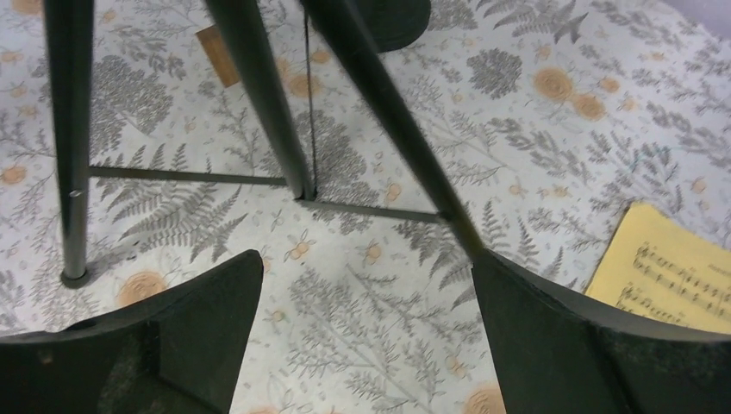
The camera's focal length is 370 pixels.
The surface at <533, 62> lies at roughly 38.4cm from the camera.
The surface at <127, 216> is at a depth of 32.4cm.
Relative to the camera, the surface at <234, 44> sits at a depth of 14.8cm.
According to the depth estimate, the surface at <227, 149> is 34.6cm from the camera.
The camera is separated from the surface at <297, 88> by 37.0cm.
